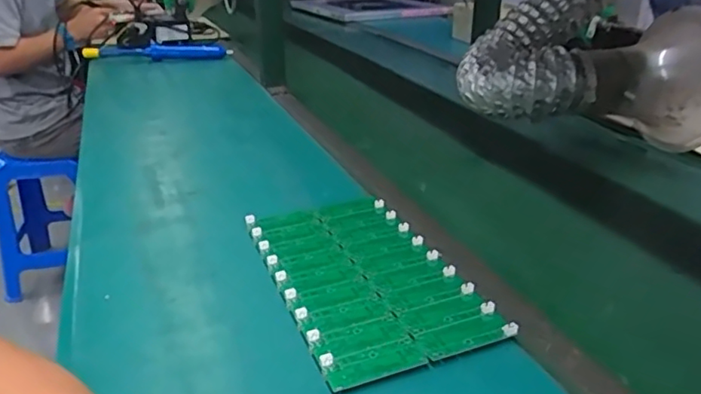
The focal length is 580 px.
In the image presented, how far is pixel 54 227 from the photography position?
1.999 metres

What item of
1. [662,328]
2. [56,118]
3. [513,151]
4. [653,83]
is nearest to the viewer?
[662,328]

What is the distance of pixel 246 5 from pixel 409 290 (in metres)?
1.716

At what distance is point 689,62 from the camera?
68.0cm

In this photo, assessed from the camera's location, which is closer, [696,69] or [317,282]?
[317,282]

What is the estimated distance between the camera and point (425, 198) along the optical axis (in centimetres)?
65.6

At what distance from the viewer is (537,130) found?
0.846 metres

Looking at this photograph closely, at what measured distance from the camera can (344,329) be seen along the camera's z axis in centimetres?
42.2

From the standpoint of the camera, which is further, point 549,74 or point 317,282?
point 549,74

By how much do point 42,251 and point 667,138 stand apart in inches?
75.84

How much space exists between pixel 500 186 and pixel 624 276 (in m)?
0.215

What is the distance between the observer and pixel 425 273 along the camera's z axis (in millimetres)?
484

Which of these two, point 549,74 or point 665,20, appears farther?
point 665,20

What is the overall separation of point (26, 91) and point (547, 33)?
1.428 m

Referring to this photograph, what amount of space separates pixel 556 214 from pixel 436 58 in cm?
82.1

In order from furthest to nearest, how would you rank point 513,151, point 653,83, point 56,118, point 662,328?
point 56,118 → point 513,151 → point 653,83 → point 662,328

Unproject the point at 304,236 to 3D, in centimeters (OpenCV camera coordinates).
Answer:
(-4.4, 3.8, 55.1)

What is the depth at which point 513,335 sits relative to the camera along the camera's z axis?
1.333 ft

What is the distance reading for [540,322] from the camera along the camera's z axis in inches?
16.93

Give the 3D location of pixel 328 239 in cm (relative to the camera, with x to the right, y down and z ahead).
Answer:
(-2.1, 4.0, 54.5)

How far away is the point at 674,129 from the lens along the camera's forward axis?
2.351 ft

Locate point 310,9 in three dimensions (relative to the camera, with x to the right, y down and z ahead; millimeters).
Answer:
(-146, -683, 2144)

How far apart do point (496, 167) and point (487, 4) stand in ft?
2.290
